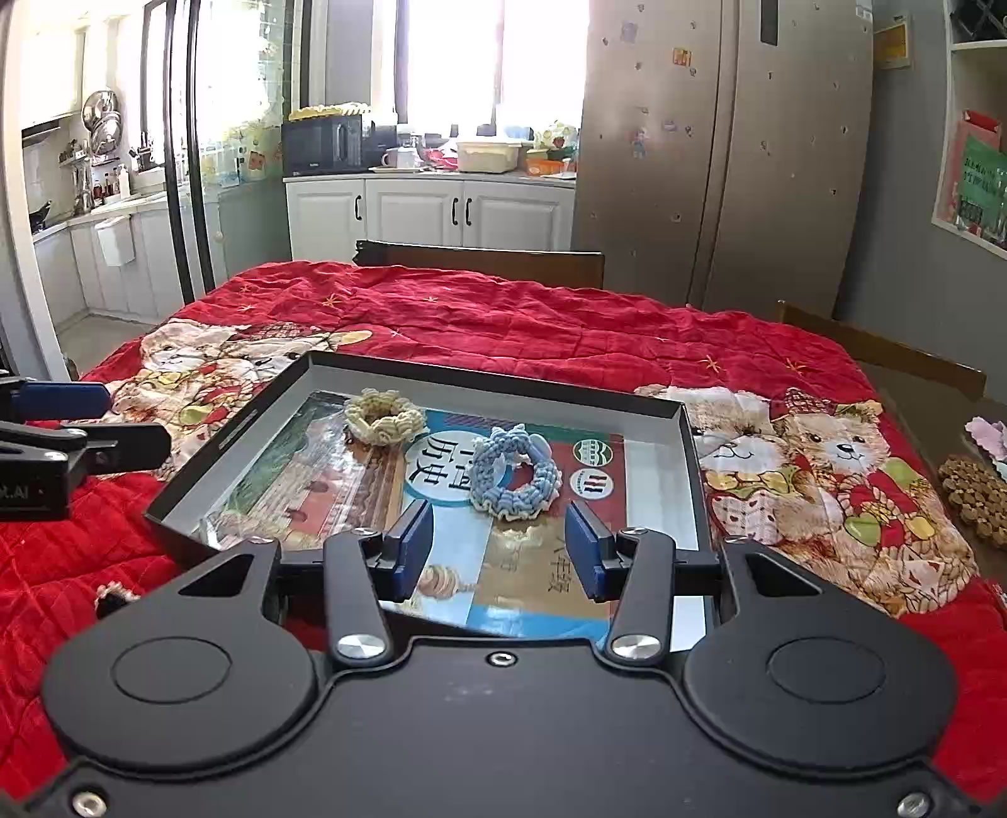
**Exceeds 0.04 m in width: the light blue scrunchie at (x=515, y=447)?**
Yes

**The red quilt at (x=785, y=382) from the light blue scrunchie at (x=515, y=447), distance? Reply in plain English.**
Close to 0.332 m.

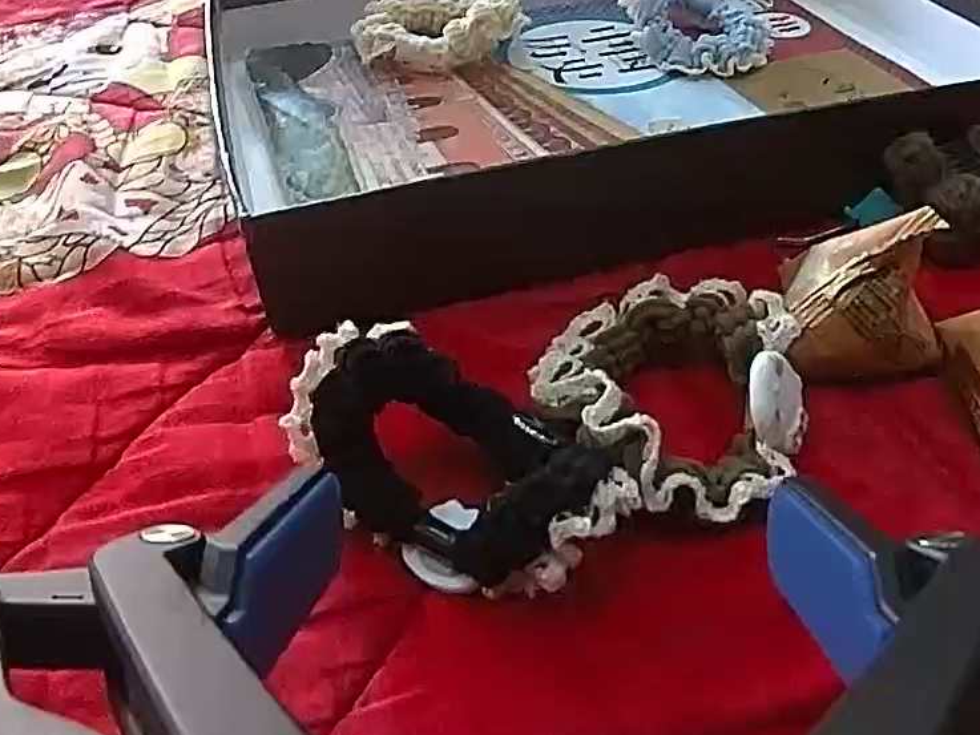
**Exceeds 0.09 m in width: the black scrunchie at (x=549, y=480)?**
No

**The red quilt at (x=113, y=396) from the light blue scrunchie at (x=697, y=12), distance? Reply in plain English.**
Close to 0.298 m.

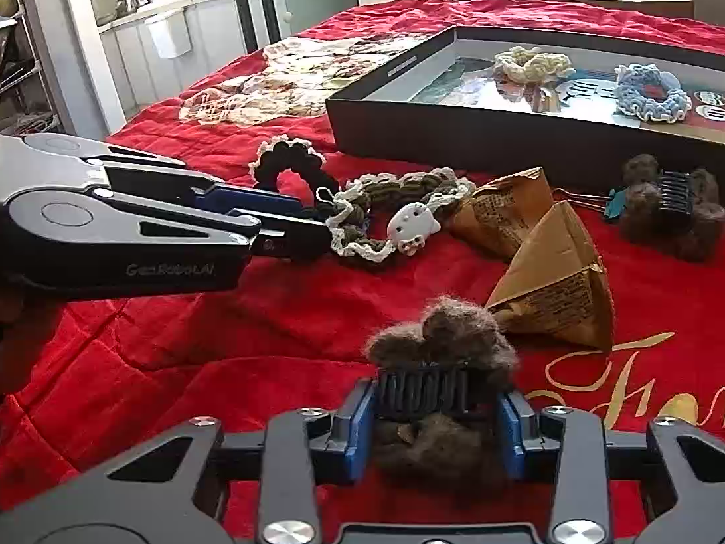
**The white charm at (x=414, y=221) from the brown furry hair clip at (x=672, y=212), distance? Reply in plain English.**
Close to 0.119 m.

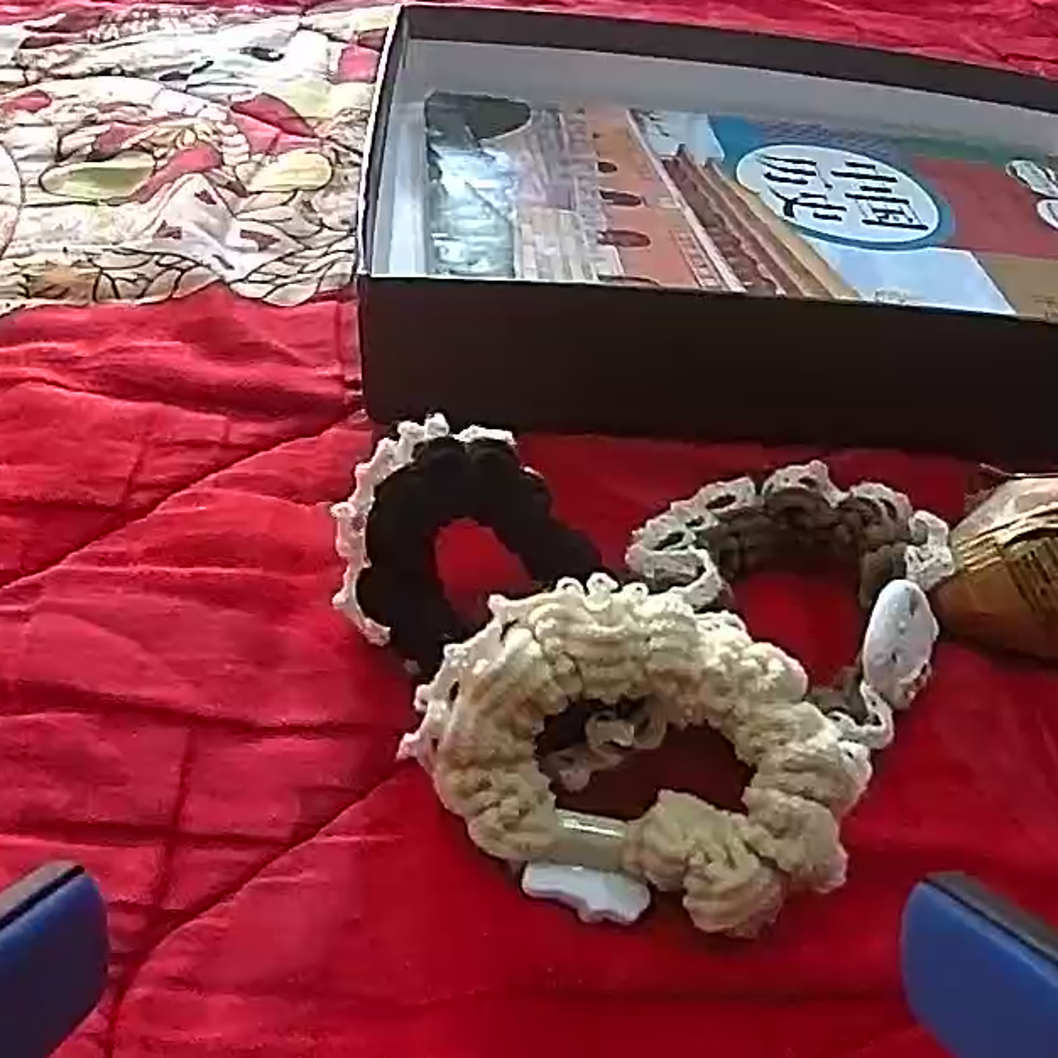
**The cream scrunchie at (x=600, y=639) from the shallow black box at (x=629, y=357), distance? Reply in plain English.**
Close to 0.108 m.

